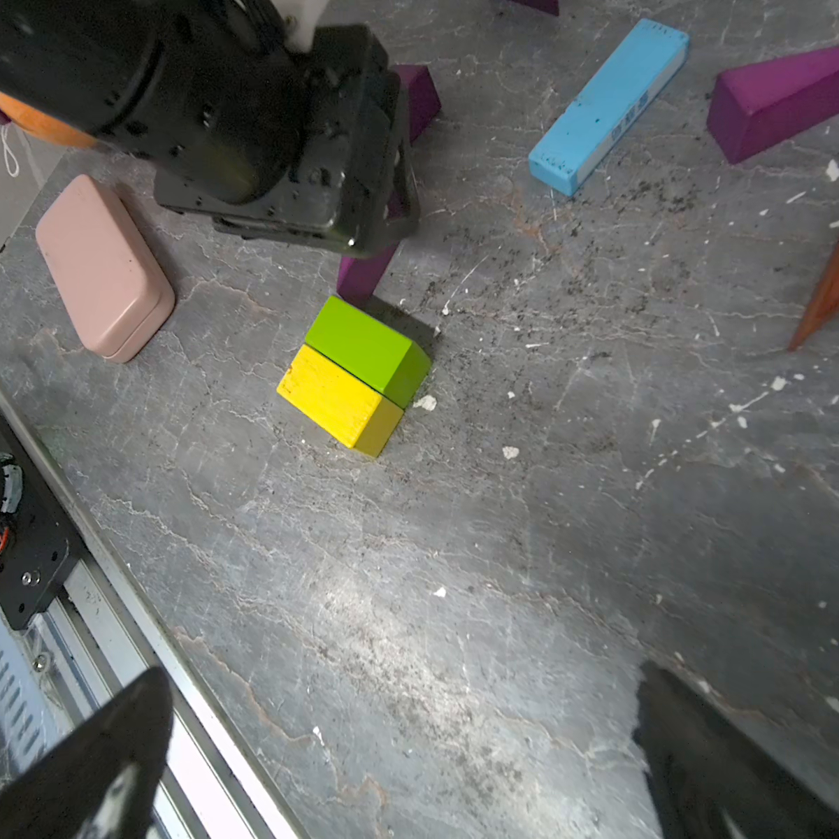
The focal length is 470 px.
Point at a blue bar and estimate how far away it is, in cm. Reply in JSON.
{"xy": [611, 107], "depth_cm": 23.9}
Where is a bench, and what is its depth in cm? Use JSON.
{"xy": [421, 582], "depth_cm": 23.3}
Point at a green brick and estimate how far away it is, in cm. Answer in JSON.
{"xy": [363, 348], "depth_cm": 24.2}
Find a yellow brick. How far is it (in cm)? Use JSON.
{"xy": [338, 399], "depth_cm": 24.1}
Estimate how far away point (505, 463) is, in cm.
23.1
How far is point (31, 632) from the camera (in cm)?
32.0
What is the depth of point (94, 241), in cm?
35.6
